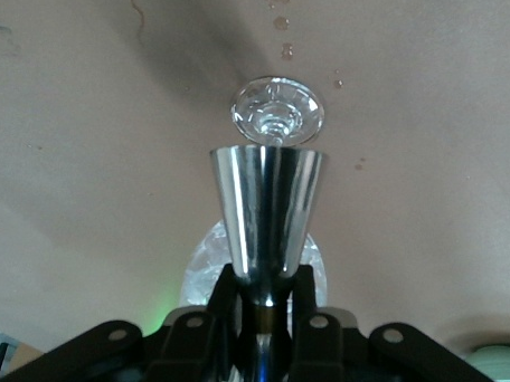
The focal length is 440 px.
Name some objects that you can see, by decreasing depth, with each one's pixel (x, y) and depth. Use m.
- clear glass: [267, 111]; 0.322 m
- clear glass: [211, 254]; 0.244 m

